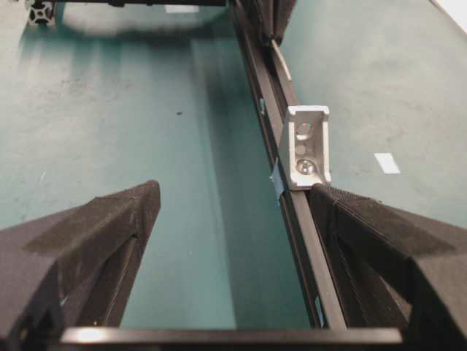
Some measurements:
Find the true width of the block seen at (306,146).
Just about 2.4 centimeters.

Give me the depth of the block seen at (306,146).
That's 22.7 centimeters.

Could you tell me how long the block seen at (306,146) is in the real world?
Best guess, 3.8 centimeters.

